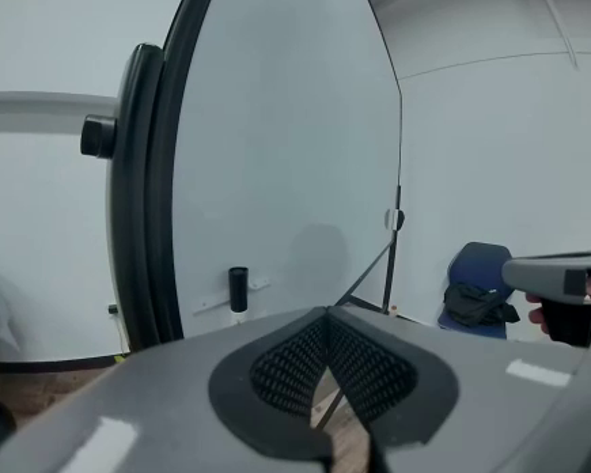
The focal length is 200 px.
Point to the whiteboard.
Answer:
(290, 137)

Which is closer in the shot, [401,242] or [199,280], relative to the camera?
[199,280]

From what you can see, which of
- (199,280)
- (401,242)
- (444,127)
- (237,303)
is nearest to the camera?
(199,280)

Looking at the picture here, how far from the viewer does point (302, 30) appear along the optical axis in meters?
0.190

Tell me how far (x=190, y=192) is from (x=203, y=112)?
0.196 ft

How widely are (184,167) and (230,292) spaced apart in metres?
0.107

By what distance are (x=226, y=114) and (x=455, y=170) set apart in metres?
1.581

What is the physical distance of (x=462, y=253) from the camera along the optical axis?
3.661ft

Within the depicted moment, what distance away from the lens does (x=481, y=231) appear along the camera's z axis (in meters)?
1.063

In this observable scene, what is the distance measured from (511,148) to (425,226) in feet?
2.737

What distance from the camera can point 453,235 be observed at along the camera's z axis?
4.022ft

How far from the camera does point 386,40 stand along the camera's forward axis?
1267mm

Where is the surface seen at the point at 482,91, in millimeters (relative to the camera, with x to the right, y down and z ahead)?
(1273, -978, 837)

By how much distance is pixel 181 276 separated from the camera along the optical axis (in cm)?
14.2

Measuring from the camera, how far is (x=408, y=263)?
1.535 meters

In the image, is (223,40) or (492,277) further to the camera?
(492,277)

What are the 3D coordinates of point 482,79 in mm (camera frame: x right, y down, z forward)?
(1281, -1073, 805)

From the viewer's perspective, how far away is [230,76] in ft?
0.457
